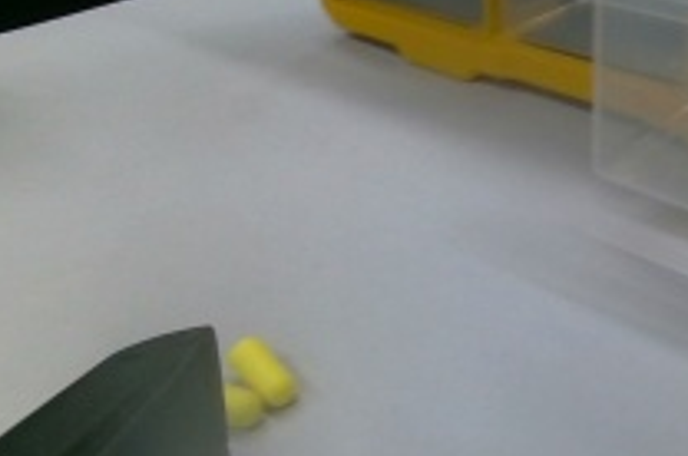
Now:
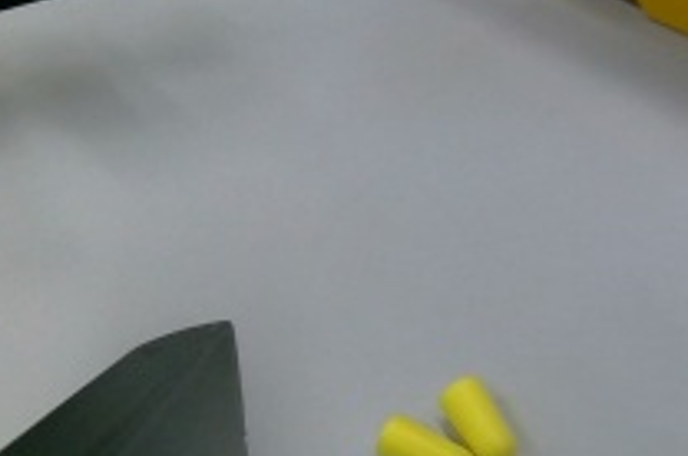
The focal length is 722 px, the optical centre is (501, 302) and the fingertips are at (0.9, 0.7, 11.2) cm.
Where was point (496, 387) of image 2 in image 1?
[279, 349]
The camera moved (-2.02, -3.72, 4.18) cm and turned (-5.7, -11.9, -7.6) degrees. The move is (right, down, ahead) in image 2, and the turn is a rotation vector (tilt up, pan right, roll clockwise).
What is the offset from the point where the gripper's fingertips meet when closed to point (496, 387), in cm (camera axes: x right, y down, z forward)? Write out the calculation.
Match in image 1: (279, 349)
Lens distortion: small
Without the rotation = (279, 349) rotated by (5.7, 11.9, 7.6) degrees = (436, 258)
Disparity in y = 258 - 387 = -129 px
Pixels from centre = 258 - 302 = -44 px
Depth = (focal length * move down - pixels from centre * move ahead) / disparity = (722 * (-3.72) - (-44) * 4.18) / (-129) = (-2685.84 - (-183.92)) / (-129) = -2501.92 / (-129) = 19.4 cm
Right of the camera = (x - centre x) * depth / focal length = (496 - 501) * 19.4 / 722 = -0.1 cm
Down from the camera = (y - centre y) * depth / focal length = (387 - 302) * 19.4 / 722 = 2.3 cm
Offset = (right, down, depth) - fingertips = (-0.1, 2.3, 19.4) - (0.9, 0.7, 11.2) = (-1.0, 1.6, 8.2) cm
Between the fingers? no
